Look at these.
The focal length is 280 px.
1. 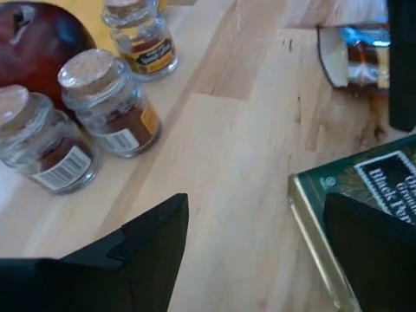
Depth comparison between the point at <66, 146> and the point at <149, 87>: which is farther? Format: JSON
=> {"estimate": "point at <149, 87>"}
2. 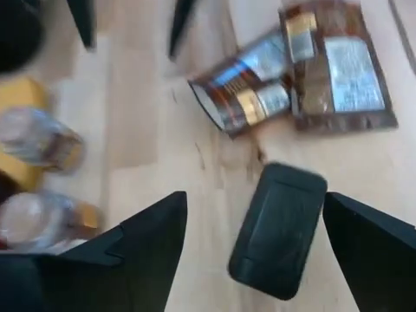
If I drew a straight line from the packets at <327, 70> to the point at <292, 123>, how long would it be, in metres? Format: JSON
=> {"estimate_m": 0.052}
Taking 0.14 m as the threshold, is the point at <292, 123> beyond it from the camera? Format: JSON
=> {"estimate": true}
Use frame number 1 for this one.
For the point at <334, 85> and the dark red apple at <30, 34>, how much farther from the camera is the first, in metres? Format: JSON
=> {"estimate_m": 0.025}
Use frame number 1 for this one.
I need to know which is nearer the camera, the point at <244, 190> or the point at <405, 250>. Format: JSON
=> {"estimate": "point at <405, 250>"}
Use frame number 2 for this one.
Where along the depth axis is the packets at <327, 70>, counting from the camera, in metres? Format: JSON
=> {"estimate_m": 0.227}
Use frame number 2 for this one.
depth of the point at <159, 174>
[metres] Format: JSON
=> {"estimate_m": 0.240}
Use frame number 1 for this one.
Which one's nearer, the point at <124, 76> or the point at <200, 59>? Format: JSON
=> {"estimate": "point at <124, 76>"}
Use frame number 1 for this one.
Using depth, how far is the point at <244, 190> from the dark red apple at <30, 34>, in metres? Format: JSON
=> {"estimate_m": 0.144}
